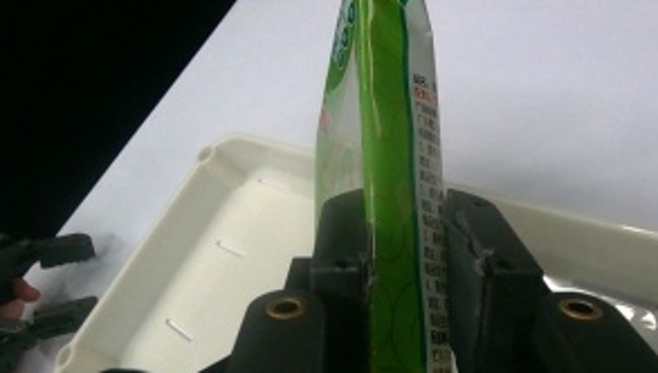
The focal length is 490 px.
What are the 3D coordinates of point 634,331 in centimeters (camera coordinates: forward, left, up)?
(6.4, -4.2, -2.0)

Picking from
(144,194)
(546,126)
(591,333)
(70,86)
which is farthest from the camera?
(70,86)

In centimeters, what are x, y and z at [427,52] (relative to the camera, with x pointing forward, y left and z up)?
(9.4, -1.9, 2.5)

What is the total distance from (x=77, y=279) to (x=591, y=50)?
0.428 m

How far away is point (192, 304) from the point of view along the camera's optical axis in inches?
13.23

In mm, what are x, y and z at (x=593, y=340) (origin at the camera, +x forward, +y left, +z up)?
(62, -35, -21)

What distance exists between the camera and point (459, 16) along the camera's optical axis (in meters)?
0.363

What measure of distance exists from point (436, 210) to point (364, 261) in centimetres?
2.1

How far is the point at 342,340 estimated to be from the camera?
78 mm

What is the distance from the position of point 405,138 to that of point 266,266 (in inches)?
9.70

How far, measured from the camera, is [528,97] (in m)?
0.289

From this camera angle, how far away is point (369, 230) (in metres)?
0.086

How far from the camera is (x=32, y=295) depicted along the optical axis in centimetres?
39.5

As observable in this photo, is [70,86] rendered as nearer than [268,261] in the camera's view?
No

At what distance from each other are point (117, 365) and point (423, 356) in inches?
12.26

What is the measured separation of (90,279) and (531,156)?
357 mm

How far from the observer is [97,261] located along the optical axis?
0.424 m

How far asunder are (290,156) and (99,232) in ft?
0.743

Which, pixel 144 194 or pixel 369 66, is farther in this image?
pixel 144 194

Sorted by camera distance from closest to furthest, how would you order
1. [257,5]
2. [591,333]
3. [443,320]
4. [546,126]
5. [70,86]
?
1. [591,333]
2. [443,320]
3. [546,126]
4. [257,5]
5. [70,86]

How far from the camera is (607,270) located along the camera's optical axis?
20.5cm

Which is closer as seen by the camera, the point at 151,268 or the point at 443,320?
the point at 443,320

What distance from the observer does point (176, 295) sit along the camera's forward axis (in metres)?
0.347
